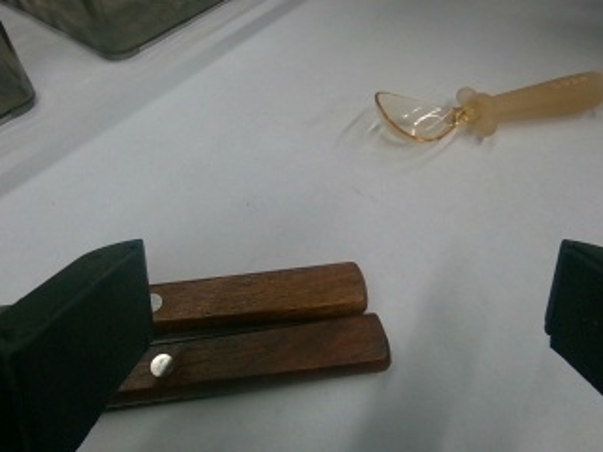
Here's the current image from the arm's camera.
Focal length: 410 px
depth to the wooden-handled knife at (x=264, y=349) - 0.11m.
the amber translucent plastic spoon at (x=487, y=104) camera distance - 0.18m.
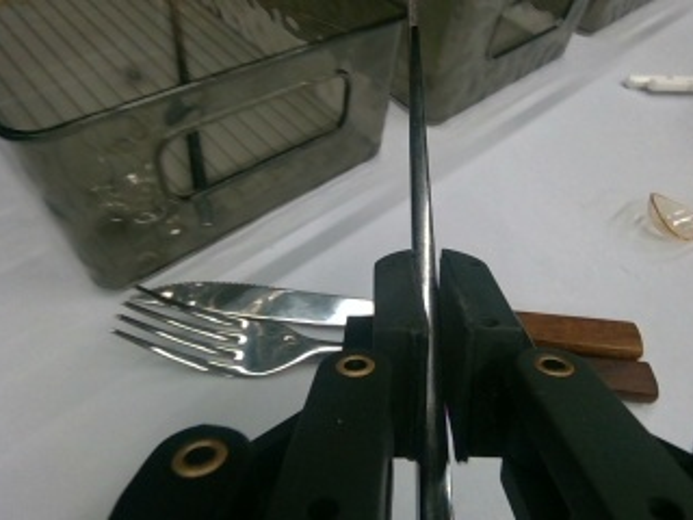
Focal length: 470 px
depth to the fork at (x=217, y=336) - 0.18m.
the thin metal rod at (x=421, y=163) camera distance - 0.12m.
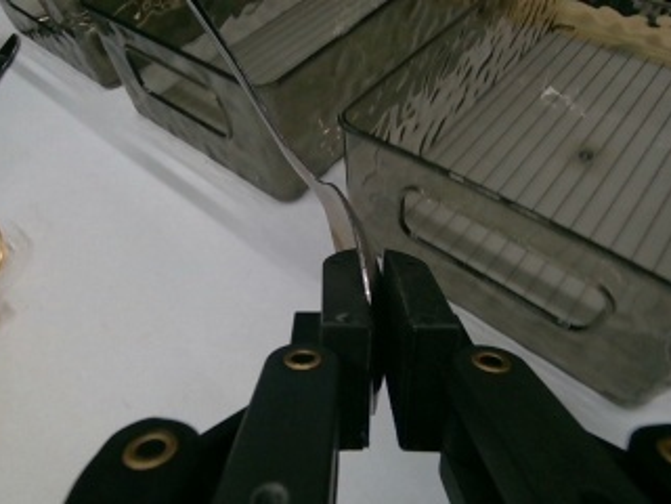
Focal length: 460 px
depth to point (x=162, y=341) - 0.21m.
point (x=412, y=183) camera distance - 0.18m.
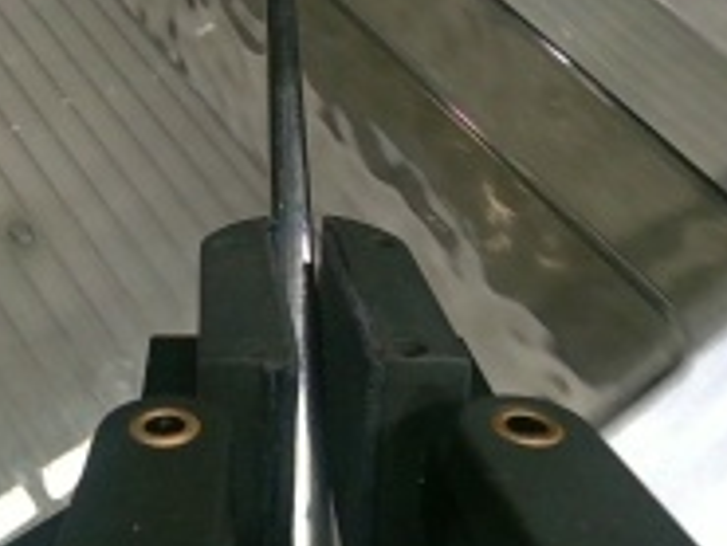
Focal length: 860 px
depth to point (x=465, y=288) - 0.21m.
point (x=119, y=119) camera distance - 0.26m.
